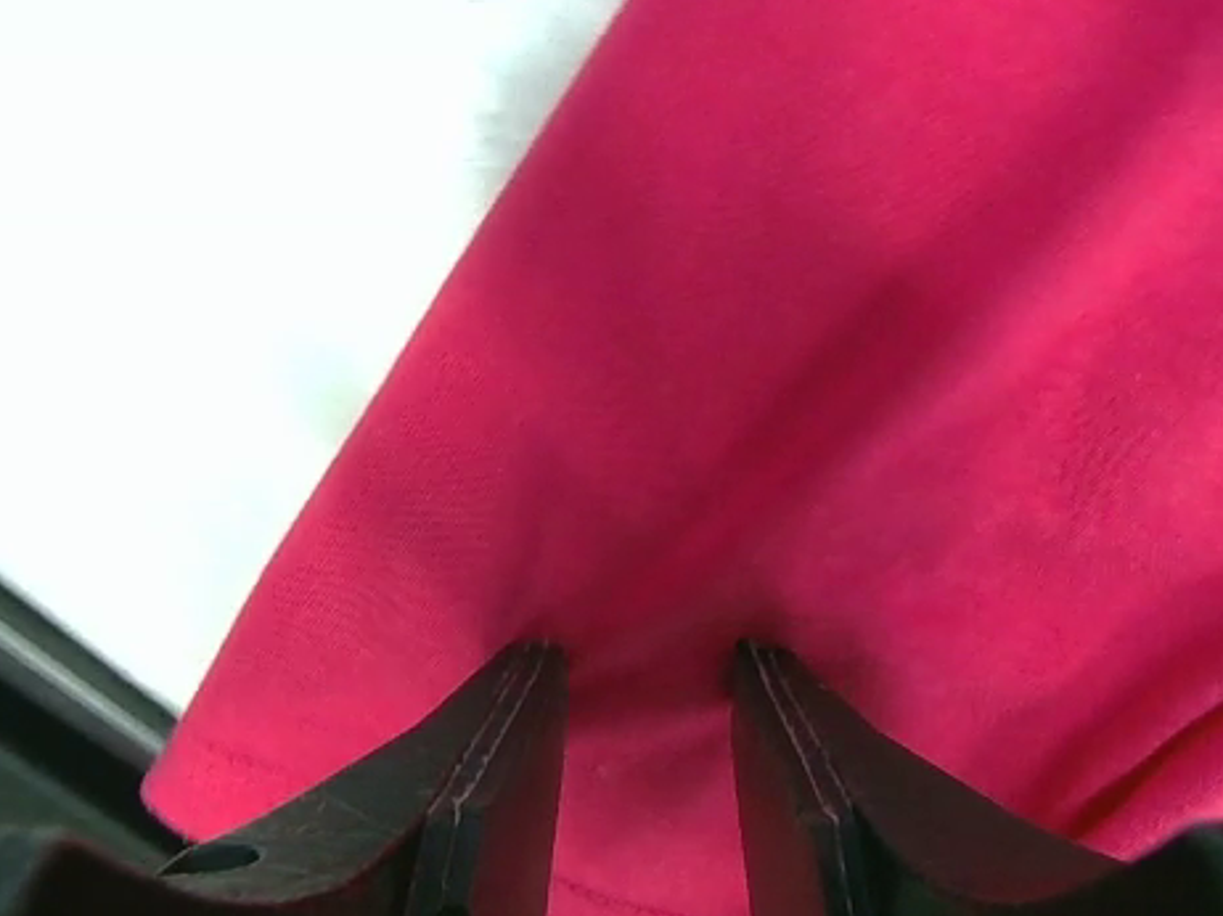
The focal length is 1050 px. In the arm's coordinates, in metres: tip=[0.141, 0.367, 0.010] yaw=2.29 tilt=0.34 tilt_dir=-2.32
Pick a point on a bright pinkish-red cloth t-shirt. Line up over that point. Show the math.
Bright pinkish-red cloth t-shirt: at (1078, 284)
Where the gripper would land: (627, 649)
Gap right in the picture ≈ 0.052 m
Gap up in the picture ≈ 0.055 m
Picture right, in the arm's axes = (cos(yaw), sin(yaw)) = (cos(2.29), sin(2.29)) = (-0.659, 0.752)
Picture up, in the arm's axes = (-sin(yaw), cos(yaw)) = (-0.752, -0.659)
Move = gap right · picture right + gap up · picture up = 0.052 · (-0.659, 0.752) + 0.055 · (-0.752, -0.659) = (-0.076, 0.003) m
Goal = tip + move = (0.141, 0.367) + (-0.076, 0.003) = (0.065, 0.370) m
Length of the move = √((-0.076)² + 0.003²) = 0.076 m
Already lined up (within 0.02 m)? 0.076 ≥ 0.02, so no
